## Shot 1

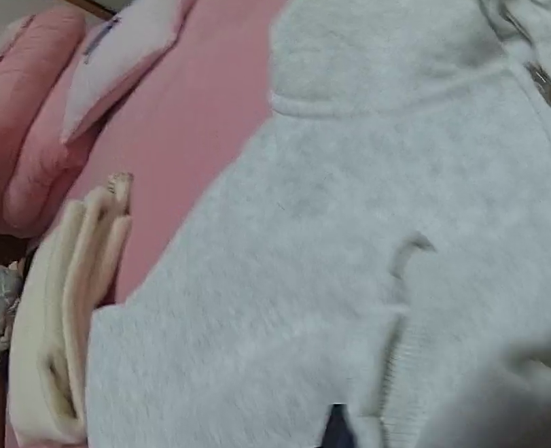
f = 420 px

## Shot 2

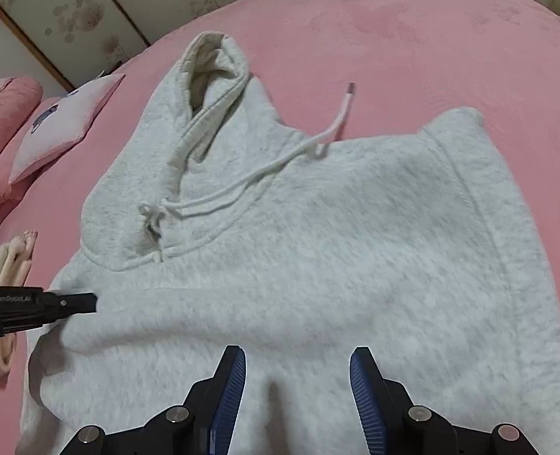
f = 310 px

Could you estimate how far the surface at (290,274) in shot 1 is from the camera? 16.6 cm
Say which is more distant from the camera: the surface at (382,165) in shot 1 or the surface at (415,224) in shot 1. the surface at (382,165) in shot 1
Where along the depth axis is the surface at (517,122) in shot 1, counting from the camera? 12.9 cm
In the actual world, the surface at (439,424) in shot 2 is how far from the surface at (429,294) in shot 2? 8.2 cm
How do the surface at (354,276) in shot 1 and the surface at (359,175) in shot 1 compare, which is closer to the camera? the surface at (354,276) in shot 1
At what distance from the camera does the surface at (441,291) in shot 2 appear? 13.1 cm
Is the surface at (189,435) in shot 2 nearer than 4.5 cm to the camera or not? no
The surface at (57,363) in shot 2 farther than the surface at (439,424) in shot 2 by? 13.6 cm
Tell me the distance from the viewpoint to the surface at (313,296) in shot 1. 15.4 cm
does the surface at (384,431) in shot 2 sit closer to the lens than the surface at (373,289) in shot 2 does yes
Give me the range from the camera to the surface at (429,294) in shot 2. 13.2 cm
